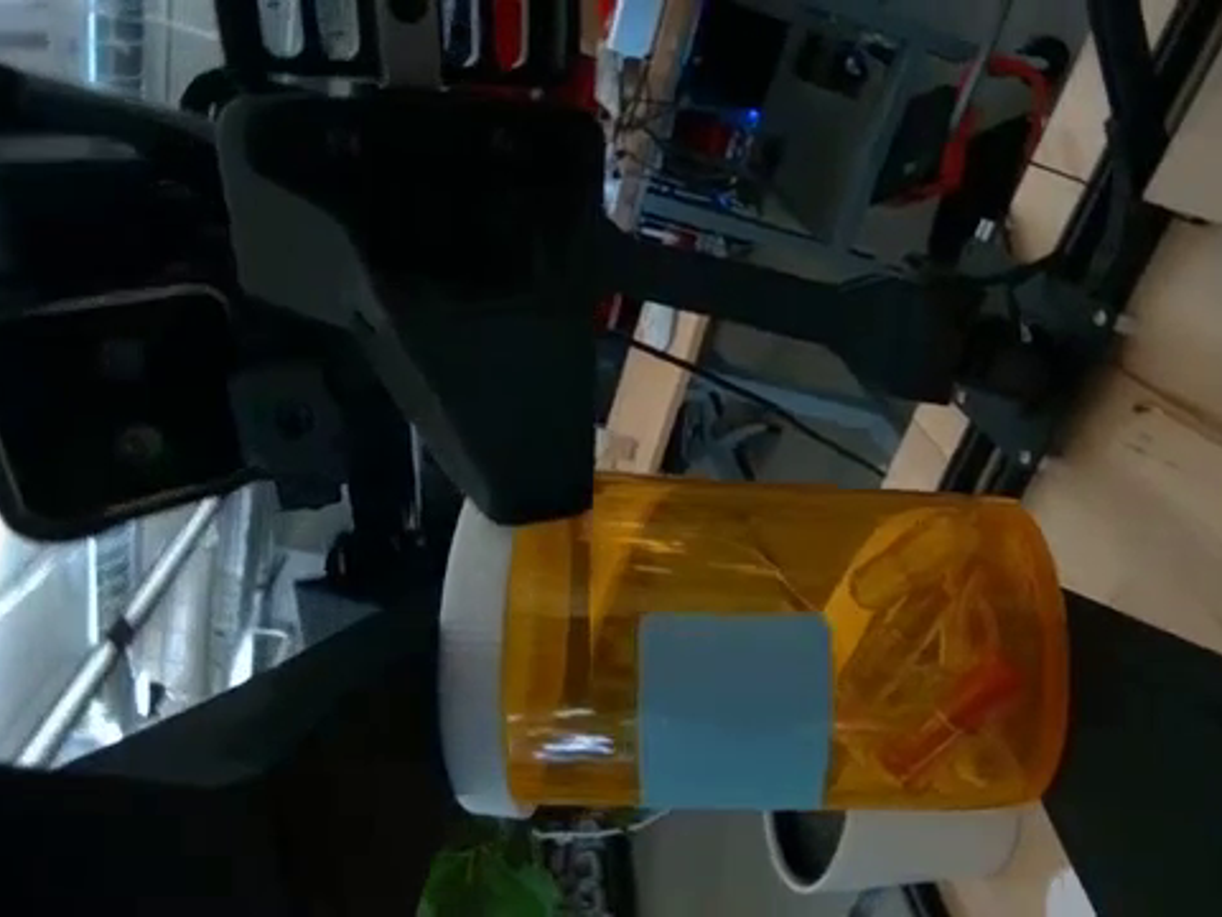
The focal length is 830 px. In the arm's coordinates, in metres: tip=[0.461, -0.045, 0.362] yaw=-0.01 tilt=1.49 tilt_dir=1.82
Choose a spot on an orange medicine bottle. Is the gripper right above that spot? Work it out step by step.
Orange medicine bottle: pixel (752, 666)
Where the gripper would land: right of the picture
Gap right in the picture ≈ 0.010 m (measured parallel to the ground, though from here the point appears left of the landing spot)
Gap up in the picture ≈ -0.020 m
Picture right, in the arm's axes = (cos(yaw), sin(yaw)) = (cos(-0.01), sin(-0.01)) = (1.000, -0.010)
Picture up, in the arm's axes = (-sin(yaw), cos(yaw)) = (0.010, 1.000)
Move = gap right · picture right + gap up · picture up = 0.010 · (1.000, -0.010) + (-0.020) · (0.010, 1.000) = (0.010, -0.020) m
Goal = tip + move = (0.461, -0.045) + (0.010, -0.020) = (0.471, -0.065) m
Length of the move = √(0.010² + (-0.020)²) = 0.022 m
Lined up (within 0.02 m)? 0.022 ≥ 0.02, so no
